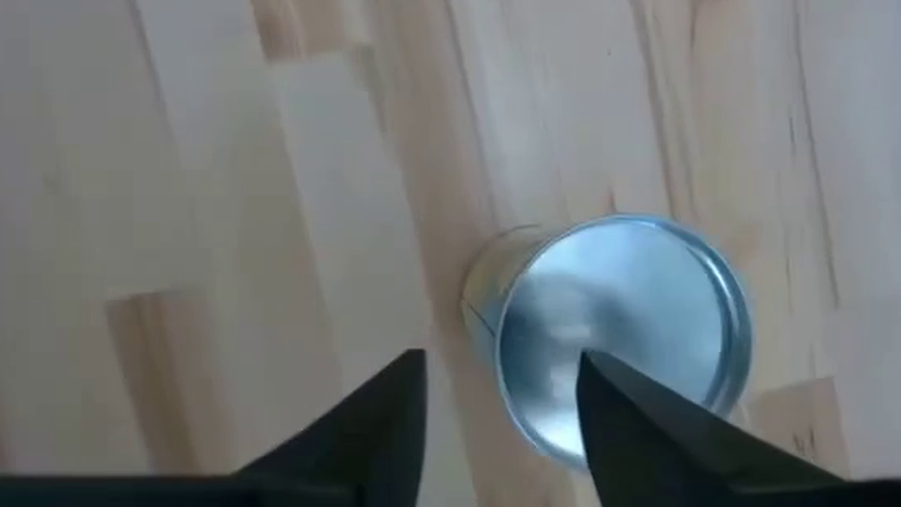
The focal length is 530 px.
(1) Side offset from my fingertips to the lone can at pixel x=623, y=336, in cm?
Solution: 3.1 right
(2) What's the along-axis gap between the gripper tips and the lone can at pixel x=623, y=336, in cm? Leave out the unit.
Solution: 2.2
